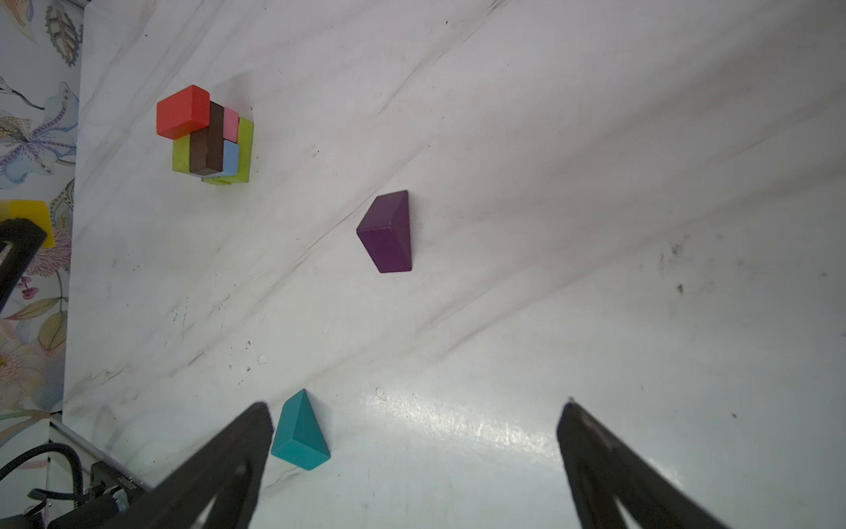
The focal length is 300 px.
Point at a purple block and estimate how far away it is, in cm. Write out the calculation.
Pixel: (383, 230)
Edges: (381, 195), (385, 272)
Apparent size = sqrt((385 - 381)^2 + (272 - 195)^2) = 77 px
Real size ≈ 5.6 cm
Distance from the camera = focal length * real size / apparent size = 300 * 5.6 / 77 = 21.8 cm
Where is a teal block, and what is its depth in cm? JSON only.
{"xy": [298, 447], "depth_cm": 23.7}
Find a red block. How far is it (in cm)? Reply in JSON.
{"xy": [180, 111], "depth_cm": 26.5}
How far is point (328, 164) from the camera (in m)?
0.264
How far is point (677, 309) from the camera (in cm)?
15.3
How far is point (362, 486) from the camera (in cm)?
23.4
